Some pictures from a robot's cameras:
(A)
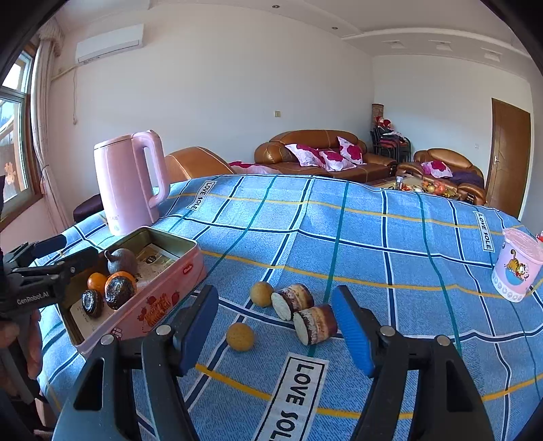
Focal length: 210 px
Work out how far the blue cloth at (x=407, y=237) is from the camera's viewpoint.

29.5 centimeters

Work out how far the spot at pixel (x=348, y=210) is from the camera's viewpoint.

35.1 centimeters

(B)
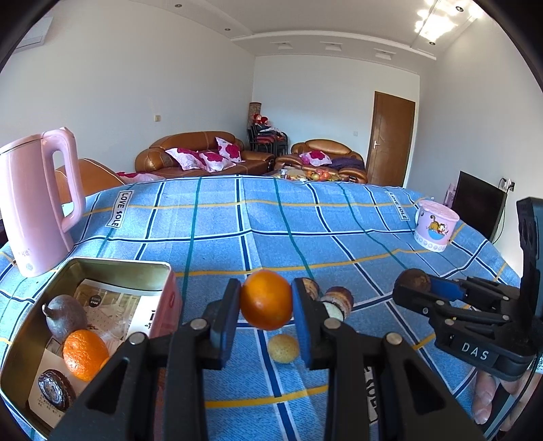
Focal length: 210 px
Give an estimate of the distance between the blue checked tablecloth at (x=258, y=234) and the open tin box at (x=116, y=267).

20.7 centimeters

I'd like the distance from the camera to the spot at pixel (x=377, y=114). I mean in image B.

321.8 centimeters

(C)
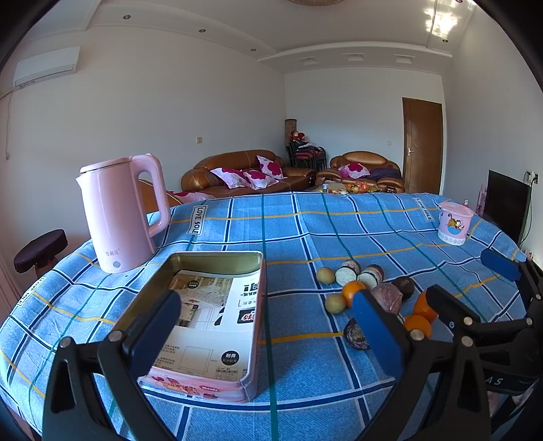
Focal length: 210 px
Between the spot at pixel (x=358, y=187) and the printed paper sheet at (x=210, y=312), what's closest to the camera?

the printed paper sheet at (x=210, y=312)

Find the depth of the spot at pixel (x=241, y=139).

325.2 centimeters

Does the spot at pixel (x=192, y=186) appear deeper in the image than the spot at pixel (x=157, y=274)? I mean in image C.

yes

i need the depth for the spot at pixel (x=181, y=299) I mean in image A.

22.4 centimeters

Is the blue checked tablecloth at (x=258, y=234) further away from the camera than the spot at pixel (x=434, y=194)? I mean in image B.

no

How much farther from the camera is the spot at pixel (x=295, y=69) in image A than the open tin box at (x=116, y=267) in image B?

214.9 centimeters

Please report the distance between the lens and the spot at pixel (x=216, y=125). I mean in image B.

324.4 centimeters

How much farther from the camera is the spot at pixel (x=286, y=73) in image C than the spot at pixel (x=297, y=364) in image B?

368.6 centimeters

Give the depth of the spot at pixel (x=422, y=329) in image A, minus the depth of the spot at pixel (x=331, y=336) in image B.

8.6 centimeters

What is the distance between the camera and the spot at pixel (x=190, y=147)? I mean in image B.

246.0 centimeters

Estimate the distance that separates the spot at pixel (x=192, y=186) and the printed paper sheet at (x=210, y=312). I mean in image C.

234.6 centimeters

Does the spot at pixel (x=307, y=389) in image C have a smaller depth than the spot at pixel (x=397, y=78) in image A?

yes

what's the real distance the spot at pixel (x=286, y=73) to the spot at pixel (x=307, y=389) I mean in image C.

537.8 centimeters

